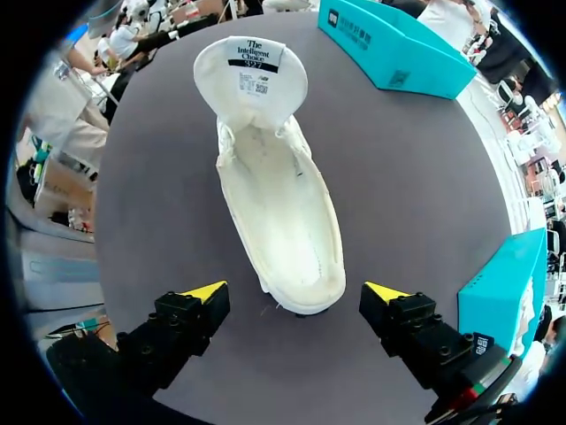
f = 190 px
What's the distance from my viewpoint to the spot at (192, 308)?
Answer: 2.6 in
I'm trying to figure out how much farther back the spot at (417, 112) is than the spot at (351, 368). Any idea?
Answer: 3.4 in
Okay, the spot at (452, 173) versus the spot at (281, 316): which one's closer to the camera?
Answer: The spot at (281, 316)
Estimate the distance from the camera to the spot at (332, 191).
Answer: 9.3 in
